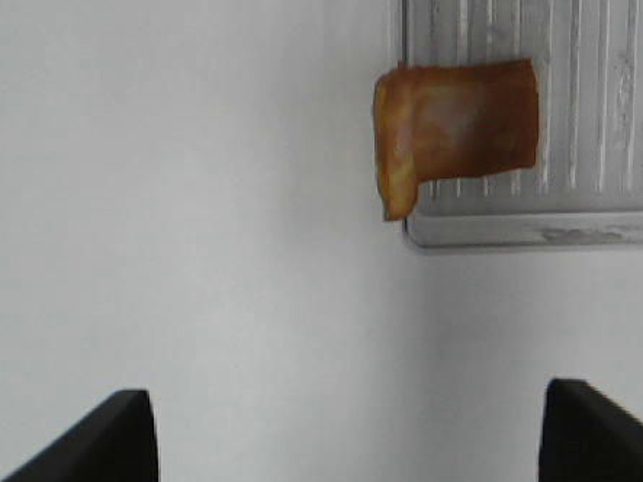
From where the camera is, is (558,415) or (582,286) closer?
(558,415)

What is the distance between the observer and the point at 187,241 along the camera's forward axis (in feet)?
0.96

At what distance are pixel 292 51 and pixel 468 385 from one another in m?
0.15

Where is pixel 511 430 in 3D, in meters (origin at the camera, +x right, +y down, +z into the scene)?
(0.080, 0.080, 0.299)

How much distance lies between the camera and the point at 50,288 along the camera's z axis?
0.975 feet

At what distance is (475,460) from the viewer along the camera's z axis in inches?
11.84

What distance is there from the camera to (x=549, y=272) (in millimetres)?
291

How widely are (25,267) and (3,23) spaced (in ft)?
0.31

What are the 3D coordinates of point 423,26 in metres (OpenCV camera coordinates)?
(0.040, -0.084, 0.280)

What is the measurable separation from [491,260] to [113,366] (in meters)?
0.16

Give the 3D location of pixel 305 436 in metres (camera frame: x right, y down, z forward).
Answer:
(-0.007, 0.082, 0.302)

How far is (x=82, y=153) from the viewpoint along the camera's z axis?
0.951ft

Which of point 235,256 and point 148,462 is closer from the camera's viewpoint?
point 148,462

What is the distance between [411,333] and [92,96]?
0.16 metres

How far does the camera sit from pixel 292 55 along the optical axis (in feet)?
0.93

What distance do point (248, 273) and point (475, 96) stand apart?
0.377 ft

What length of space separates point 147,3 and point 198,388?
6.11 inches

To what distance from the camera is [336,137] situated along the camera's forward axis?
28.6 centimetres

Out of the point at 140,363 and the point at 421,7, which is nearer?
the point at 421,7

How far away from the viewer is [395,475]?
30.3cm

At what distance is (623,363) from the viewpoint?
0.29 meters

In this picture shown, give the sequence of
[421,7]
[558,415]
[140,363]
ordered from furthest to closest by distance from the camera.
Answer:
[140,363] > [421,7] > [558,415]

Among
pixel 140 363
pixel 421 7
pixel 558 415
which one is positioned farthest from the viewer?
pixel 140 363
